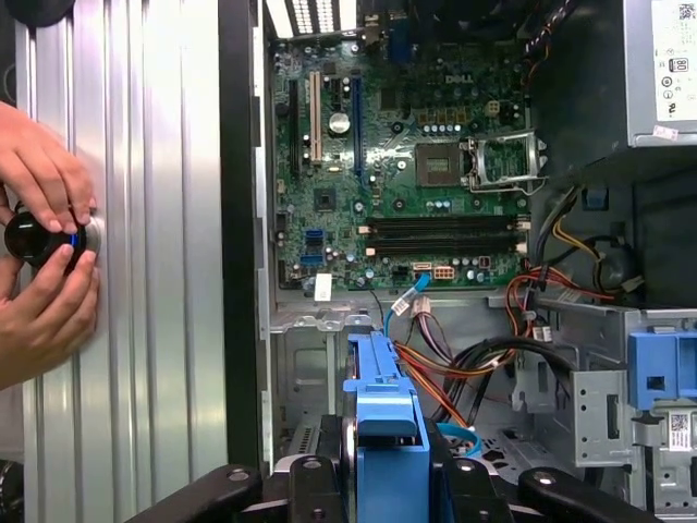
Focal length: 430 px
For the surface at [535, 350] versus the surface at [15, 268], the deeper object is the surface at [15, 268].
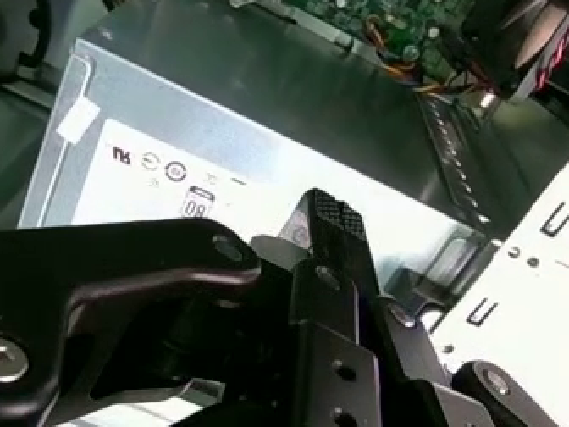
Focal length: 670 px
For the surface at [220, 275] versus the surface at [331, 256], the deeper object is the surface at [331, 256].
